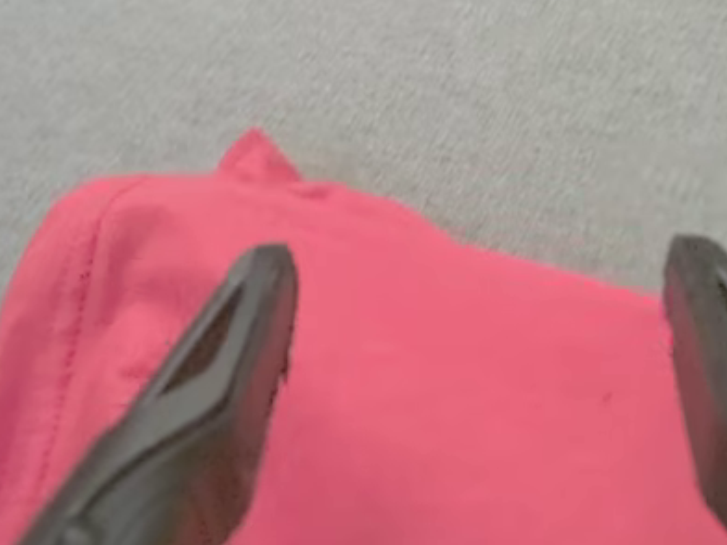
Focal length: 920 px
What's the difference between how far the spot at pixel (x=199, y=82) is and how far the garment at (x=486, y=494) is from the camera?
1: 26.1 centimetres
2: 82.6 centimetres
3: 46.4 centimetres
4: 14.7 centimetres
=> 4
Does the gap between the lens and the spot at pixel (x=384, y=495) exceed 20 centimetres?
1: No
2: Yes
=> 1
What is the Euclidean distance between the spot at pixel (x=520, y=177) and the garment at (x=486, y=494)?
1: 18.2 centimetres
2: 6.5 centimetres
3: 10.9 centimetres
=> 3
How long would a straight line from the spot at pixel (x=384, y=495) to the spot at pixel (x=453, y=197) be?
1: 27.0 centimetres
2: 43.5 centimetres
3: 10.4 centimetres
4: 16.8 centimetres
=> 3
What's the camera depth reading for the spot at pixel (x=305, y=139)?
1: 7.0 centimetres
2: 26.2 centimetres
3: 13.5 centimetres
4: 50.7 centimetres
=> 2
